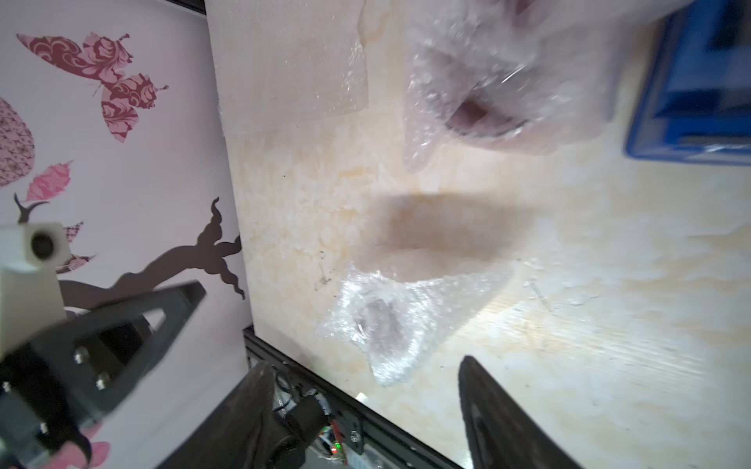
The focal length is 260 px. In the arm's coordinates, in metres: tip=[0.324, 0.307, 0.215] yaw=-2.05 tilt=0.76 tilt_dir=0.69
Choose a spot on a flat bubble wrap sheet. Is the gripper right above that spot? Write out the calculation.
Flat bubble wrap sheet: pixel (308, 60)
Spot straight below the gripper: (512, 251)
Error right in the image ≈ -0.279 m
Error up in the image ≈ 0.212 m
Image right, in the arm's axes = (cos(yaw), sin(yaw)) = (cos(-2.05), sin(-2.05)) = (-0.461, -0.887)
Image up, in the arm's axes = (-sin(yaw), cos(yaw)) = (0.887, -0.461)
Move = error right × image right + error up × image up = -0.279 × (-0.461, -0.887) + 0.212 × (0.887, -0.461) = (0.317, 0.150) m
Target = tip + move = (0.324, 0.307) + (0.317, 0.150) = (0.641, 0.457) m
Distance to move = √(0.317² + 0.150²) = 0.351 m
Lined up (within 0.02 m)? 0.351 ≥ 0.02, so no
